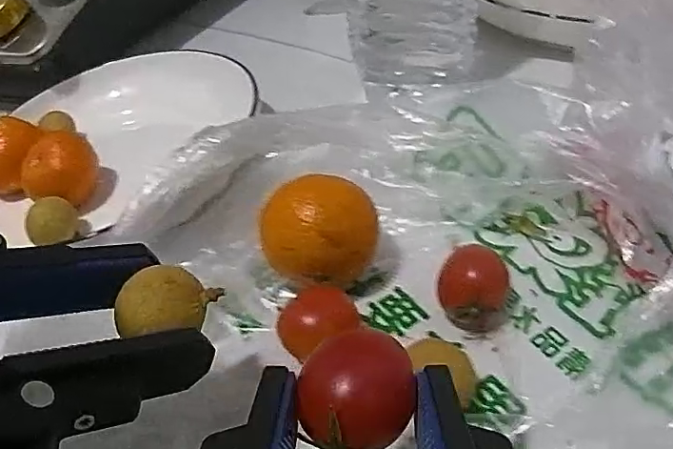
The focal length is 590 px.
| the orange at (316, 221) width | 0.043 m |
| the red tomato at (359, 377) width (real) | 0.024 m |
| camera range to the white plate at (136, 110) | 0.337 m |
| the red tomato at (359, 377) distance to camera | 0.112 m |
